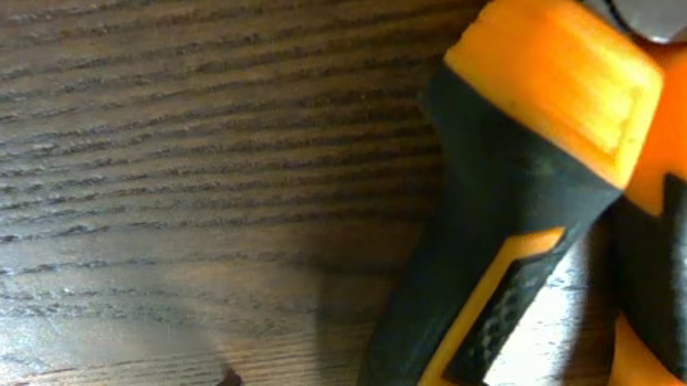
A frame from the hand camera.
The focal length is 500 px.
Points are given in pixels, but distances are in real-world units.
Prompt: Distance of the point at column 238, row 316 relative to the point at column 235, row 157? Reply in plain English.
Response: About 1 inch.

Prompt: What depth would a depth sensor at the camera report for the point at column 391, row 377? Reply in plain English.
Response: Somewhere near 3 inches.

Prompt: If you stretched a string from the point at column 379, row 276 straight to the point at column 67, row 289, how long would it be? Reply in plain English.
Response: Looks like 2 inches.

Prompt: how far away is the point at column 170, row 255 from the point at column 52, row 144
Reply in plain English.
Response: Around 1 inch, point to point.

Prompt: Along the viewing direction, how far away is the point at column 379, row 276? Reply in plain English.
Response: Depth: 3 inches.

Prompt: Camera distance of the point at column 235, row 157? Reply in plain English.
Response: Somewhere near 3 inches.

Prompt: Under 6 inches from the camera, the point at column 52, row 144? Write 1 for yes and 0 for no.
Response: 1

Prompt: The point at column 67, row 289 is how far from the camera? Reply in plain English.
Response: 3 inches.

